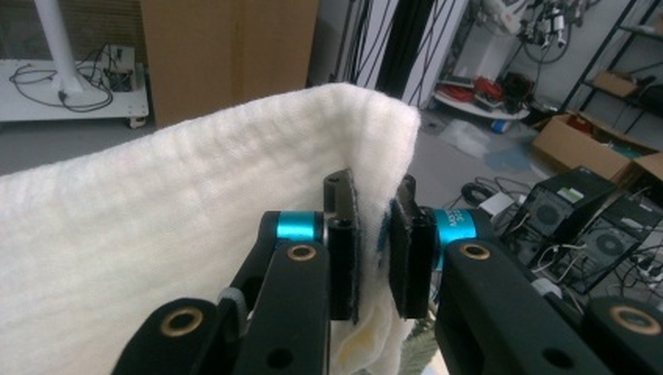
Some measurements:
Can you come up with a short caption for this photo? A black and blue gripper holds up a soft white cloth in a cluttered workshop.
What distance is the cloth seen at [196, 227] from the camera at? 0.15m
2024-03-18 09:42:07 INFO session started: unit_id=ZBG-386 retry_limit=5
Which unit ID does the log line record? The log line records the unit ID ZBG-386.
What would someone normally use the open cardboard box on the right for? A cardboard box is normally used for storing or shipping things.
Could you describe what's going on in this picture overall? A black two-fingered gripper with bright blue parts is pinching a cream-white, textured cloth and holding it up. Behind it is a cluttered workshop-like room with a grey floor, cardboard boxes, tangled cables, black equipment and shelving.
